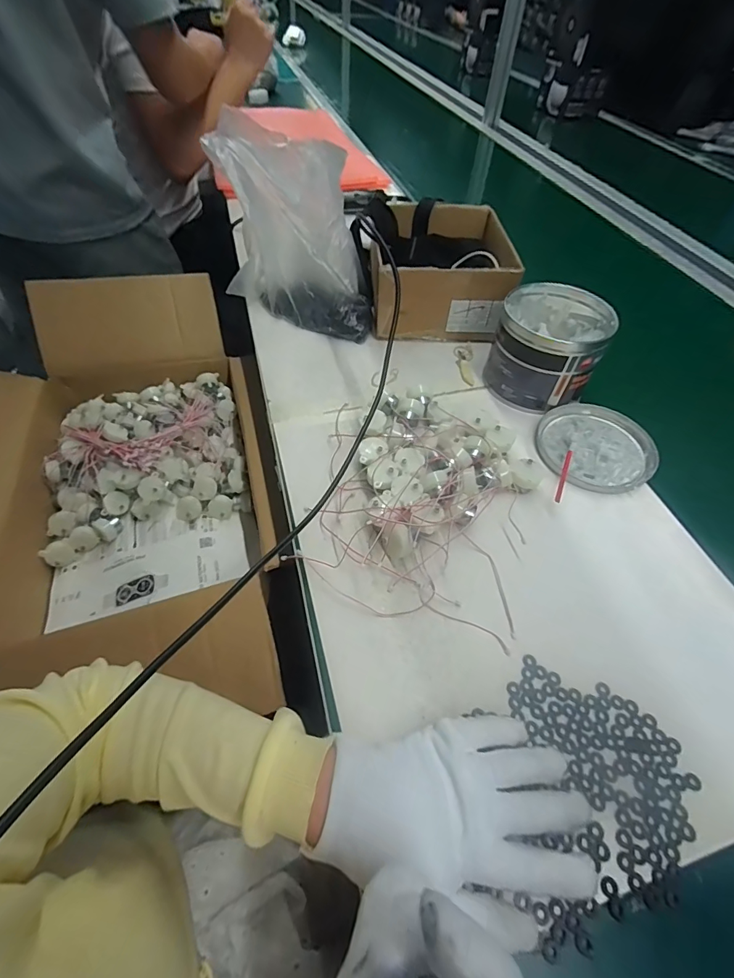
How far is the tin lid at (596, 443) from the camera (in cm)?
51.0
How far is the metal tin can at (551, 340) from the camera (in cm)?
54.2
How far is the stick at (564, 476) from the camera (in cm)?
46.7
